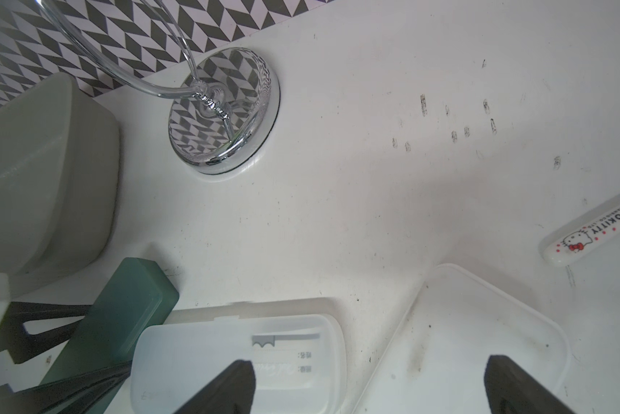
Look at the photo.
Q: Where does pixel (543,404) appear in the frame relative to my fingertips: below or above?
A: below
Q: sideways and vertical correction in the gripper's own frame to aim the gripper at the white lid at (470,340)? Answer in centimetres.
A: right 7.1, down 3.9
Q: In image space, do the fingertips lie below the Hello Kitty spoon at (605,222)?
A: yes
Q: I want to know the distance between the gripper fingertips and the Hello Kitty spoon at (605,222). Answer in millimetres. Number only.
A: 191
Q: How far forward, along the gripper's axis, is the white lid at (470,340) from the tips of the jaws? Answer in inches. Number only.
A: 1.7
